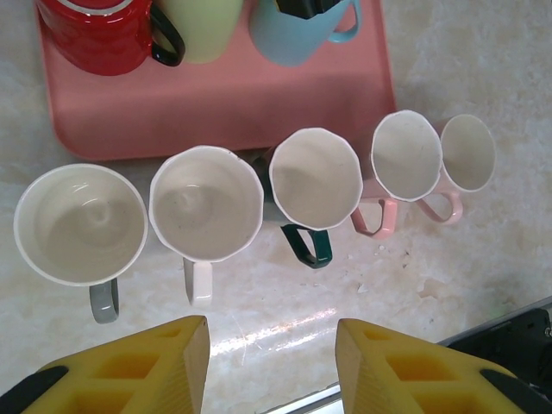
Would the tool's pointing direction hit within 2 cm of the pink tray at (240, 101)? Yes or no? No.
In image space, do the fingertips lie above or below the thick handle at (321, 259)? Below.
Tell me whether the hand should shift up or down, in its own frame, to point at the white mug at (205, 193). down
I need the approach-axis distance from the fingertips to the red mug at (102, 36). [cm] 22.4
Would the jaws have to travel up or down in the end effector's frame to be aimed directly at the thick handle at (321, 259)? down
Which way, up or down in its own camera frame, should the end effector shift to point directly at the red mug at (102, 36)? up
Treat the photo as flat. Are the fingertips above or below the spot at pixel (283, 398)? Above.
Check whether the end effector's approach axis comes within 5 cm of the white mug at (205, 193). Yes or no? No.
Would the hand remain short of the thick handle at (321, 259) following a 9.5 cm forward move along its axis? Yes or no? Yes.
